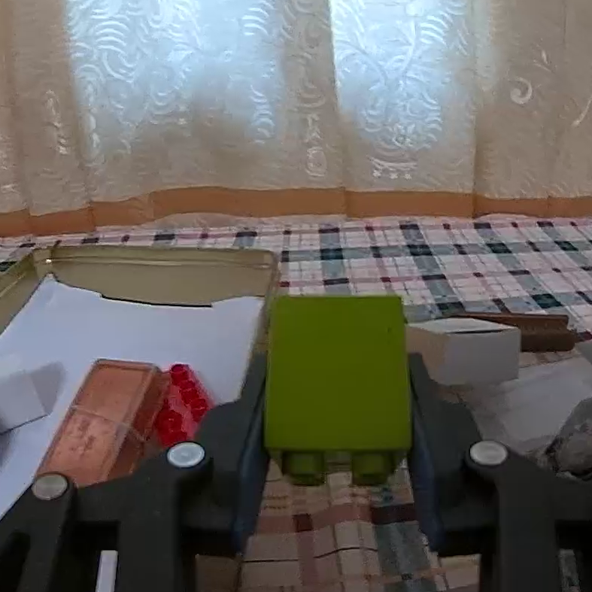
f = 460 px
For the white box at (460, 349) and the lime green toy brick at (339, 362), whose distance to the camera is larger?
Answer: The white box
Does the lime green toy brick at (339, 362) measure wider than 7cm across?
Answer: No
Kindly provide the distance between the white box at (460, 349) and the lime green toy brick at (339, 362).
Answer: 12.1cm
